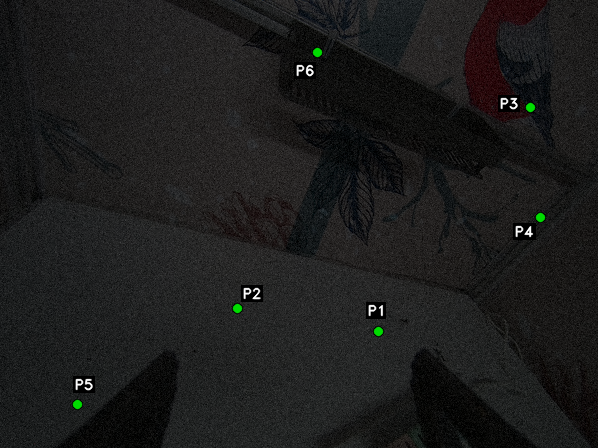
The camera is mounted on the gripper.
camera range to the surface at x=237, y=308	44.9 centimetres
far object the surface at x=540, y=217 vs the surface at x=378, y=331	The surface at x=540, y=217
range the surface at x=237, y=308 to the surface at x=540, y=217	83.6 centimetres
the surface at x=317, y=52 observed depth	41.0 centimetres
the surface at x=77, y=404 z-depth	27.5 centimetres
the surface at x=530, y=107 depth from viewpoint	56.6 centimetres
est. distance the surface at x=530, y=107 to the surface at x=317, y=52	50.7 centimetres
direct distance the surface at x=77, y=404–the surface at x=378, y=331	48.7 centimetres
